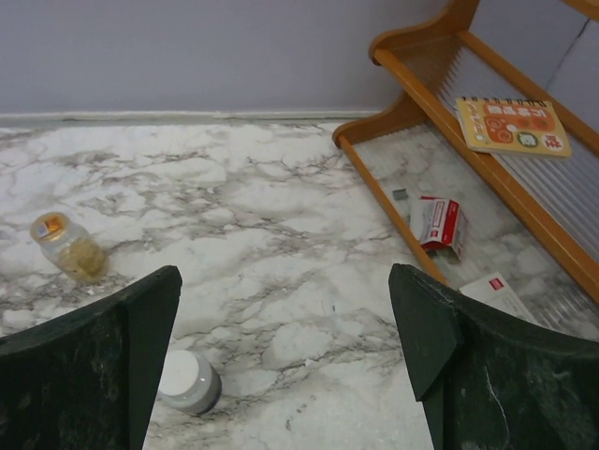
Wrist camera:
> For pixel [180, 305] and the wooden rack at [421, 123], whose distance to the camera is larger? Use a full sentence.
Of the pair pixel [180, 305] and the wooden rack at [421, 123], the one farther out is the wooden rack at [421, 123].
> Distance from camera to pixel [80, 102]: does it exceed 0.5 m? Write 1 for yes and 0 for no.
1
